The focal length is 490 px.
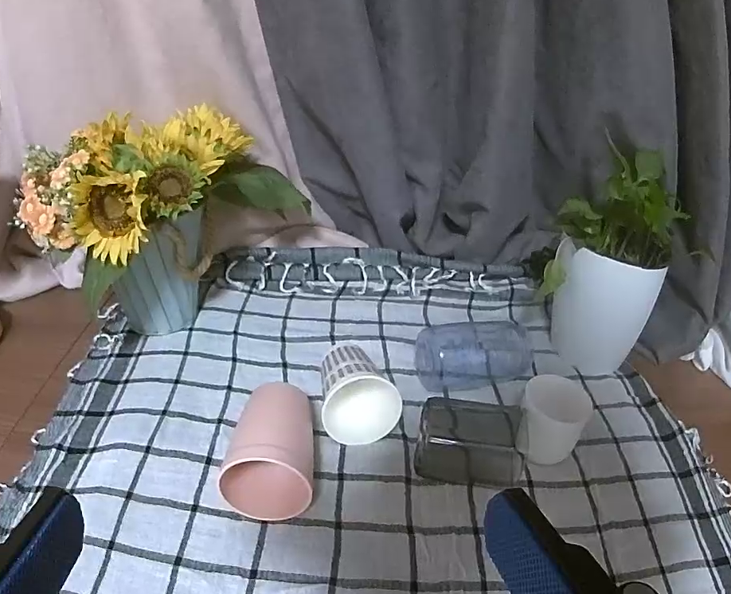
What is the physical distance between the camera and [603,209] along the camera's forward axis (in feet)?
1.680

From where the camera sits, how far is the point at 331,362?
1.570 ft

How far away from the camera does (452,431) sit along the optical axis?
0.468 metres

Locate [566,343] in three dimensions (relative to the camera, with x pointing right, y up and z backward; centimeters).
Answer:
(25.9, -5.3, -58.7)

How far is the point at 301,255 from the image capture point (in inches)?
27.79

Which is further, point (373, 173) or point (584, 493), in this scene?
point (373, 173)

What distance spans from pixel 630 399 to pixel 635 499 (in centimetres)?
16.0

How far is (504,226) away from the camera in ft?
2.161

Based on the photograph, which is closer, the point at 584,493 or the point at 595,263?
the point at 584,493

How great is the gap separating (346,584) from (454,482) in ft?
0.459

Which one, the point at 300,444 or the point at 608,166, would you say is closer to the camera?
the point at 300,444

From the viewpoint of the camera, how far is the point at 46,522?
0.075 m

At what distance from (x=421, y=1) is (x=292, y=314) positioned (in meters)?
0.443

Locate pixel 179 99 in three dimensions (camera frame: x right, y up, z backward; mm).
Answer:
(-237, 273, -586)

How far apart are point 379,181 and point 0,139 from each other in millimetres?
598

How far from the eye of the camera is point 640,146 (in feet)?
1.789

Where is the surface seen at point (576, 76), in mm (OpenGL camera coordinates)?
(288, 294, -561)

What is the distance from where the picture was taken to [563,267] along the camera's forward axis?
548 millimetres

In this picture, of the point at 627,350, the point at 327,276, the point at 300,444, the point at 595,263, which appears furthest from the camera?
the point at 327,276

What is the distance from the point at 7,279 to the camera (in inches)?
26.18

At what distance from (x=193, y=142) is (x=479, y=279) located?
440 millimetres

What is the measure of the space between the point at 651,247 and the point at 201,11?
1.977 feet

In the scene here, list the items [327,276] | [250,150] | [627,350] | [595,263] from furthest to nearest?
[327,276], [250,150], [627,350], [595,263]
